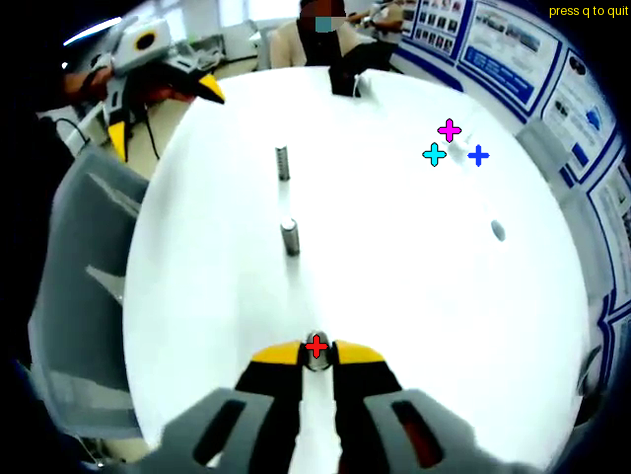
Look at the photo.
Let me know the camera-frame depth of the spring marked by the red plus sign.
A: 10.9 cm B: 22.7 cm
A
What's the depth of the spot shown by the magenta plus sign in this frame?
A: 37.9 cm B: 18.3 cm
A
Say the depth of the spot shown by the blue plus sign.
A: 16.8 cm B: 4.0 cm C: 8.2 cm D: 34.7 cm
D
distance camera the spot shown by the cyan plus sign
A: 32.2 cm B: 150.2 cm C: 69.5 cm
A
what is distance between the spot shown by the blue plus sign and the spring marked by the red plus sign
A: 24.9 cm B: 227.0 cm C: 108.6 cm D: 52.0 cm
D
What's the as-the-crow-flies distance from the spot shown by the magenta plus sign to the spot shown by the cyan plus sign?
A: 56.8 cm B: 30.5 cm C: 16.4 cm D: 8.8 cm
C
